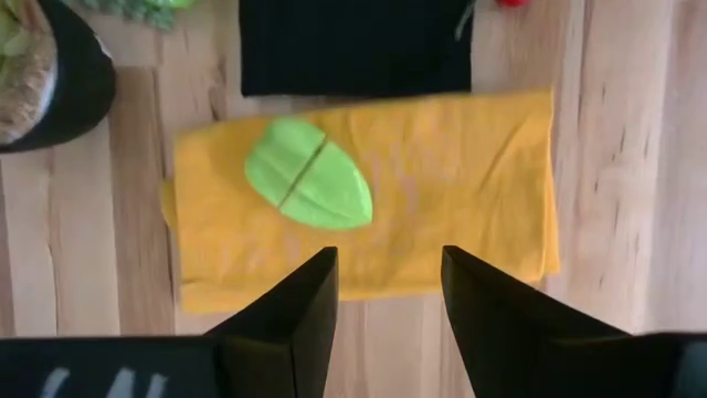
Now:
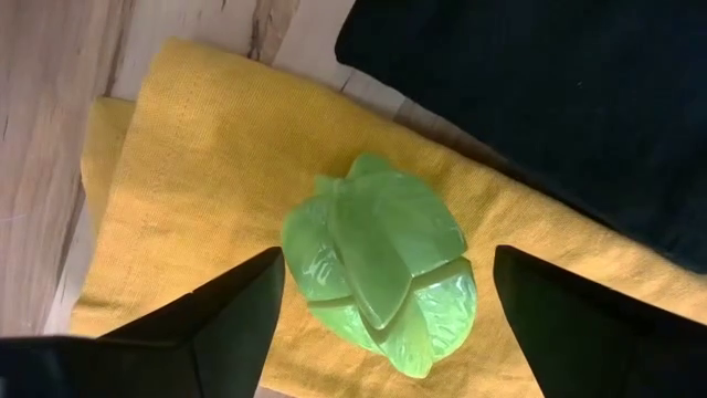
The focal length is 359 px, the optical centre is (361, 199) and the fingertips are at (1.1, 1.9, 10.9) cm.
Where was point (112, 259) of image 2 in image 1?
[190, 251]
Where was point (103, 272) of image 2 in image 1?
[188, 261]
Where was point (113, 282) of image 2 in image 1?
[195, 265]
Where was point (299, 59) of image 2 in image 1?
[237, 111]
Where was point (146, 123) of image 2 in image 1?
[181, 172]
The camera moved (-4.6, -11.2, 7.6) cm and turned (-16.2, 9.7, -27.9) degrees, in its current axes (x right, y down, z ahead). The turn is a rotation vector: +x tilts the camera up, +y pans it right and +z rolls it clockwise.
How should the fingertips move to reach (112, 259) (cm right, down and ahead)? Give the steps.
Match in image 1: (190, 251)
Lens distortion: small
With the camera's turn undone = (190, 251) rotated by (16.2, -9.7, 27.9) degrees = (123, 38)
Parallax in y = 38 - 259 = -221 px
Pixels from centre = 38 - 199 = -161 px
Depth = (focal length · move down - pixels from centre · move ahead) / parallax = (359 · (-11.2) - (-161) · 7.6) / (-221) = (-4020.8 - (-1223.6)) / (-221) = -2797.2 / (-221) = 12.7 cm
Right of the camera = (x - centre x) · depth / focal length = (112 - 361) · 12.7 / 359 = -8.8 cm
Down from the camera = (y - centre y) · depth / focal length = (259 - 199) · 12.7 / 359 = 2.1 cm
Offset = (right, down, depth) - fingertips = (-8.8, 2.1, 12.7) - (1.1, 1.9, 10.9) = (-9.9, 0.2, 1.8) cm
Between the fingers? no
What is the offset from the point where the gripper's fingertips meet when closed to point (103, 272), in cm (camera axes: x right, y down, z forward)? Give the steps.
Match in image 1: (188, 261)
Lens distortion: small
With the camera's turn undone = (188, 261) rotated by (16.2, -9.7, 27.9) degrees = (117, 47)
Parallax in y = 47 - 272 = -225 px
Pixels from centre = 47 - 199 = -152 px
Depth = (focal length · move down - pixels from centre · move ahead) / parallax = (359 · (-11.2) - (-152) · 7.6) / (-225) = (-4020.8 - (-1155.2)) / (-225) = -2865.6 / (-225) = 12.7 cm
Right of the camera ≈ -9.3 cm
Down from the camera ≈ 2.6 cm
Offset = (right, down, depth) - fingertips = (-9.3, 2.6, 12.7) - (1.1, 1.9, 10.9) = (-10.4, 0.7, 1.8) cm
Between the fingers? no
